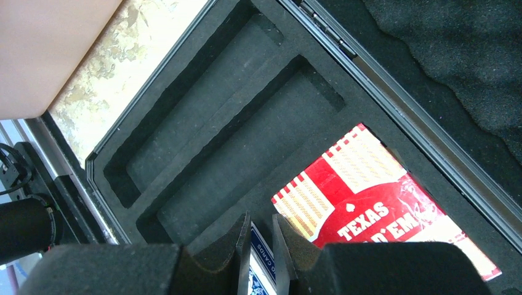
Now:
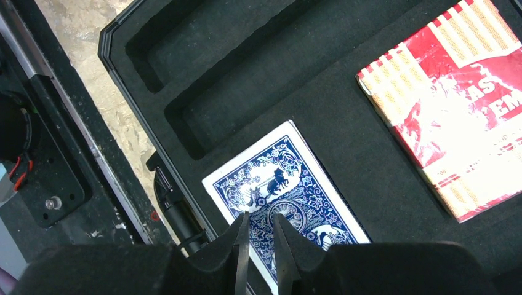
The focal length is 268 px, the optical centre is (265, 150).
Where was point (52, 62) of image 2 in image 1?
[69, 162]
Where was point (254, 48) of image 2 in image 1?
[201, 163]
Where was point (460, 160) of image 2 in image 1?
hidden
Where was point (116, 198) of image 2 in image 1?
hidden
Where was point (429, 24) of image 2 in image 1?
[323, 155]
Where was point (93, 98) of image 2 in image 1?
hidden
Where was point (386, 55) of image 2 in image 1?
[292, 182]
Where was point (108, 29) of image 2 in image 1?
[89, 158]
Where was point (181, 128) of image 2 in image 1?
[154, 233]
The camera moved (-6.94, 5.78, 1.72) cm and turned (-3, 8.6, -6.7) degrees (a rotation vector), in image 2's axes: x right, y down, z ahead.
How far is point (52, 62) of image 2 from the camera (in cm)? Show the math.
Match in image 1: (69, 162)
Lens distortion: small
With the camera's turn undone = (69, 162) rotated by (3, -8.6, 6.7) degrees = (0, 120)
Parallax in y = 120 - 62 = 58 px
Pixels from centre = 120 - 150 = -30 px
Depth = (focal length · move down - pixels from centre · move ahead) / parallax = (268 · 5.78 - (-30) · 1.72) / 58 = (1549.04 - (-51.6)) / 58 = 1600.64 / 58 = 27.6 cm
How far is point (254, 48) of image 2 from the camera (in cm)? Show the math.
Match in image 1: (201, 163)
Lens distortion: small
With the camera's turn undone = (201, 163) rotated by (3, -8.6, 6.7) degrees = (156, 139)
Parallax in x = 156 - 254 = -98 px
Pixels from centre = 156 - 265 = -109 px
Depth = (focal length · move right - pixels from centre · move ahead) / parallax = (268 · (-6.94) - (-109) · 1.72) / (-98) = (-1859.92 - (-187.48)) / (-98) = -1672.44 / (-98) = 17.1 cm
